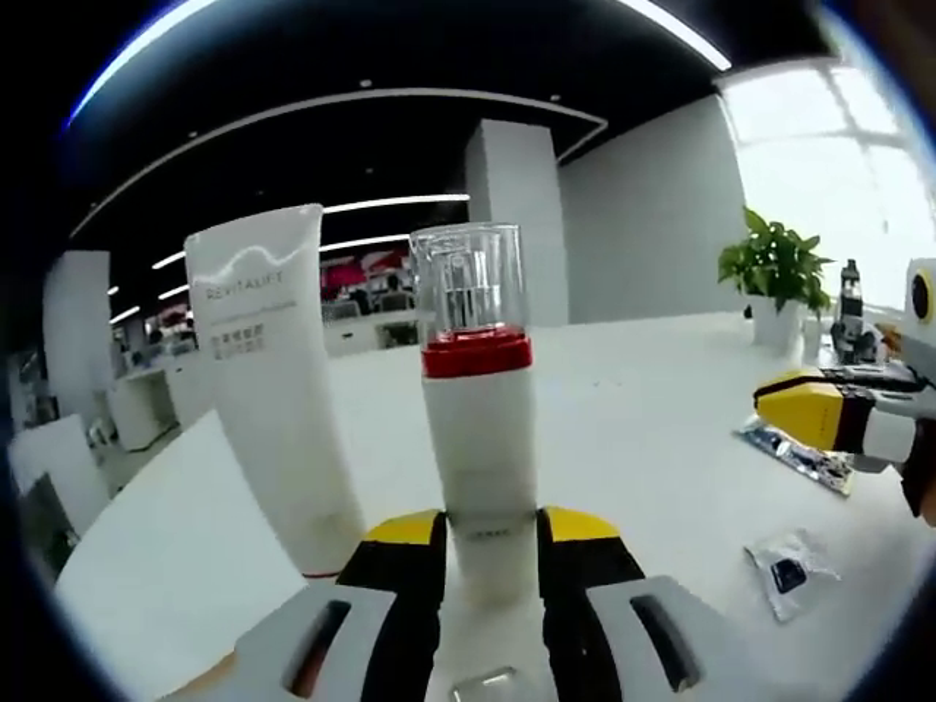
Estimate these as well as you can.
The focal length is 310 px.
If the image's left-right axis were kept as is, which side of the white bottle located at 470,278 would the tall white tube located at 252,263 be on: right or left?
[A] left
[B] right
[A] left

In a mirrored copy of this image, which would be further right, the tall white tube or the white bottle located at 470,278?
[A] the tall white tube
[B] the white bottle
[A] the tall white tube

